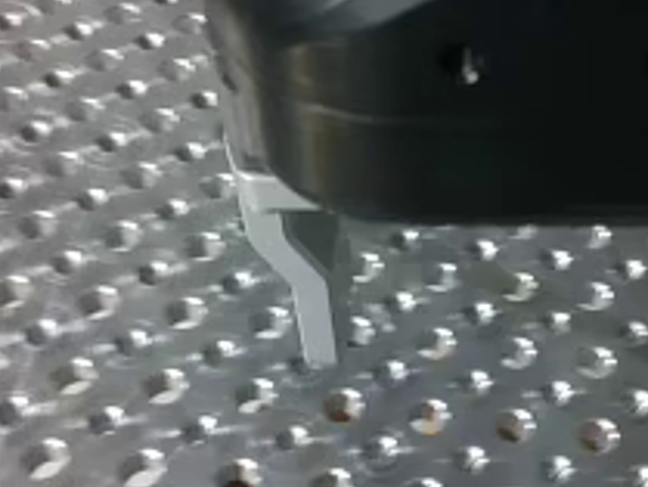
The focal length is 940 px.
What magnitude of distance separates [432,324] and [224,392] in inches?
2.06

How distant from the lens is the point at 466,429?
213mm

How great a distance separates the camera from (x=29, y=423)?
21.3 centimetres

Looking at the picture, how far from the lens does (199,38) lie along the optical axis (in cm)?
28.6

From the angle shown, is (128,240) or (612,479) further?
(128,240)

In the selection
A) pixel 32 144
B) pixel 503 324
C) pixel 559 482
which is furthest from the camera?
pixel 32 144

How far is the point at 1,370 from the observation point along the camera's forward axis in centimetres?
22.0

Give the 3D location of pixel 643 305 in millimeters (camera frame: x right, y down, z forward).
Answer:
(82, 16, 235)

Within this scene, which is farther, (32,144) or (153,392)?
(32,144)

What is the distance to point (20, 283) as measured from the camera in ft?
0.769

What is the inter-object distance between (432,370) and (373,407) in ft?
0.057

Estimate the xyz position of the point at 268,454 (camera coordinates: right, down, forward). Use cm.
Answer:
(-1.2, 4.6, 20.9)

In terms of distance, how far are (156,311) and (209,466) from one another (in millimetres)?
42

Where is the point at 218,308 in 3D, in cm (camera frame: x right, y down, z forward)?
(-2.5, 1.6, 23.1)

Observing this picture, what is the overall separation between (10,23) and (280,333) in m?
0.132

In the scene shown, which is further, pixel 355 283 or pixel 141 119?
pixel 141 119

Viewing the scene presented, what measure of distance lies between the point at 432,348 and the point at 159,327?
0.065m

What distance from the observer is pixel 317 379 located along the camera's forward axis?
220mm

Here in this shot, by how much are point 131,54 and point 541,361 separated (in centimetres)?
14.7

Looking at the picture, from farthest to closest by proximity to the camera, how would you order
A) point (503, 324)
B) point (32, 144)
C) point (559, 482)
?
point (32, 144) → point (503, 324) → point (559, 482)

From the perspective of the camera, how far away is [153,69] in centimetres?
27.8

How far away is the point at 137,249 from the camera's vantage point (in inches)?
9.49

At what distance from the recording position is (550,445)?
211 mm
